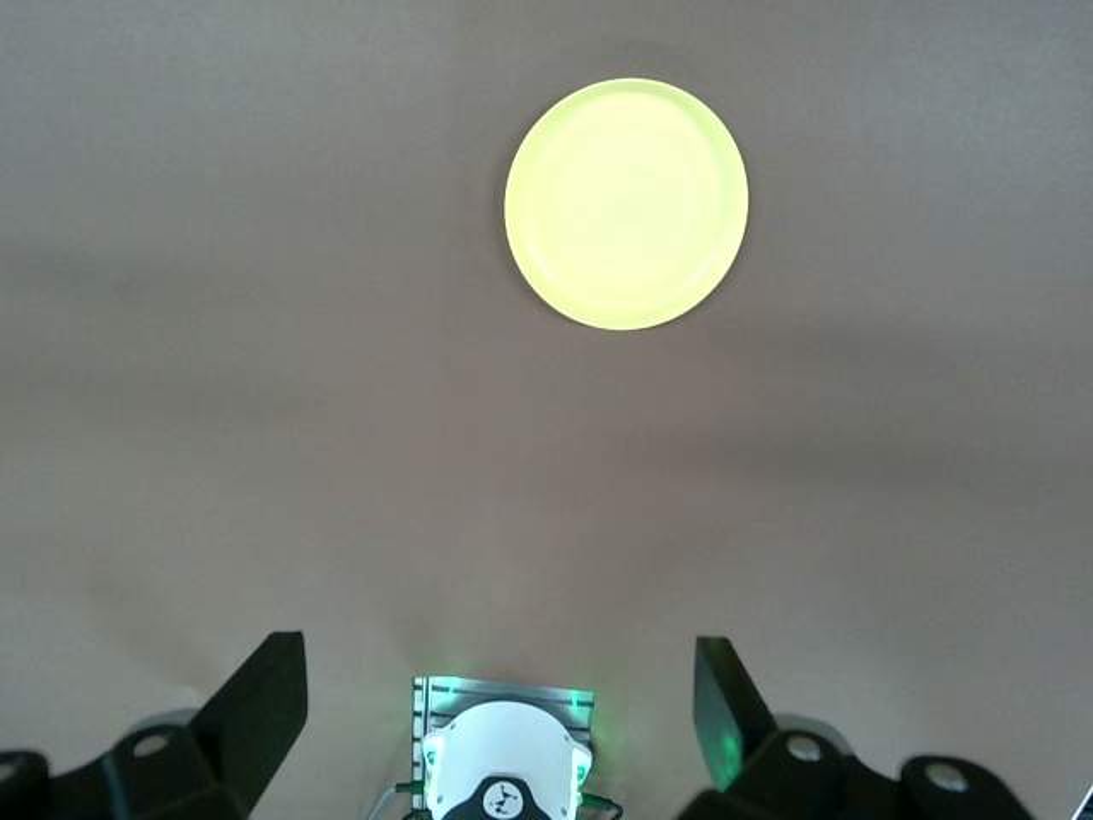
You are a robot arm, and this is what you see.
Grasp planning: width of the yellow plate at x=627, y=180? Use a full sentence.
The width across the yellow plate at x=627, y=180 works out to 0.186m.
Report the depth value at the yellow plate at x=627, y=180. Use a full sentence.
The depth at the yellow plate at x=627, y=180 is 0.508m.
